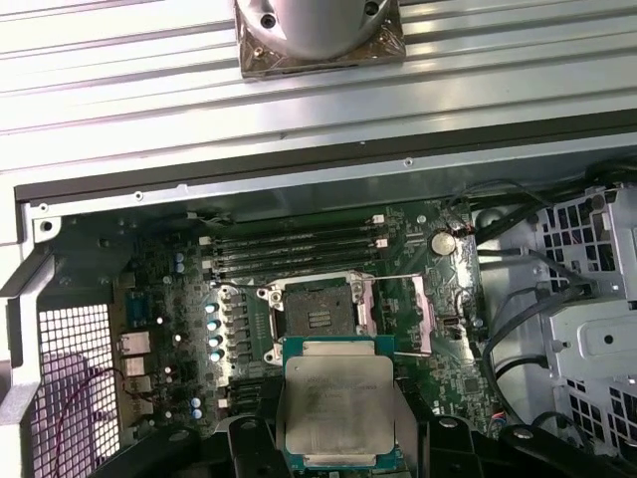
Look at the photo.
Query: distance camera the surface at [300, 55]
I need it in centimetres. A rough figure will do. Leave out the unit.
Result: 37
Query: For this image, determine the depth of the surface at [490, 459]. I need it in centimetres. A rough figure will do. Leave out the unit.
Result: 10
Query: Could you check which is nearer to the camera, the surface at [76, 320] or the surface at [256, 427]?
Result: surface at [256, 427]
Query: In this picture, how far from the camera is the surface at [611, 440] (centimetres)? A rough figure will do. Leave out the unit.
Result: 29
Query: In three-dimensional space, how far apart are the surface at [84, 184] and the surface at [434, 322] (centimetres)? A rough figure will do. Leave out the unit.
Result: 28
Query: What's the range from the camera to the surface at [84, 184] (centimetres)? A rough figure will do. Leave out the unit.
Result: 20
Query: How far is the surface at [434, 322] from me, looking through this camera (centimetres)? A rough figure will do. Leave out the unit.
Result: 34
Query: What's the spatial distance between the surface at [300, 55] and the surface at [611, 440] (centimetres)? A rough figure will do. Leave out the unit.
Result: 41
